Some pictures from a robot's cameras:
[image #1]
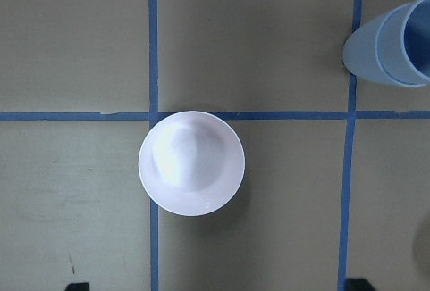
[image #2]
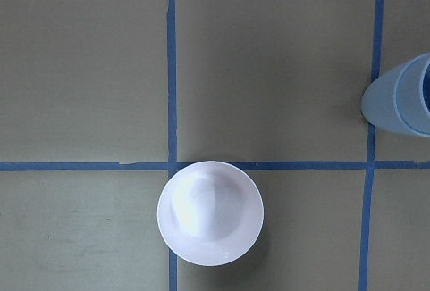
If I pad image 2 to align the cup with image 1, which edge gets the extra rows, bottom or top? Bottom
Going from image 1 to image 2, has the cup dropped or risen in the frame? Dropped
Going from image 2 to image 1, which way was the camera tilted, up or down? Down
